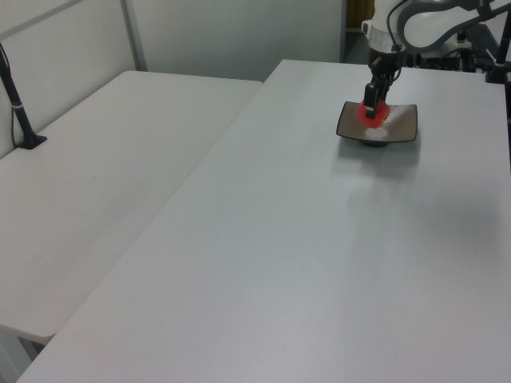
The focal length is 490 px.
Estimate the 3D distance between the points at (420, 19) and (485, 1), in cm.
11.2
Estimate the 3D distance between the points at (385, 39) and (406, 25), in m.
0.126
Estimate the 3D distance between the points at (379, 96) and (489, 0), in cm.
34.4
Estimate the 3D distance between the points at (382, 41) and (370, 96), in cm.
13.2
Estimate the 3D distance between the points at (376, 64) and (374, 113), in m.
0.130
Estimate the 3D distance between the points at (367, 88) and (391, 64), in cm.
7.3
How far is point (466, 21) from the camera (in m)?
0.891
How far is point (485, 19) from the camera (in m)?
0.879
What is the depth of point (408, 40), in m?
0.948
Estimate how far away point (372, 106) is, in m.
1.156
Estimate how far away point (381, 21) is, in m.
1.045
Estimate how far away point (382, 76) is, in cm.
113.6
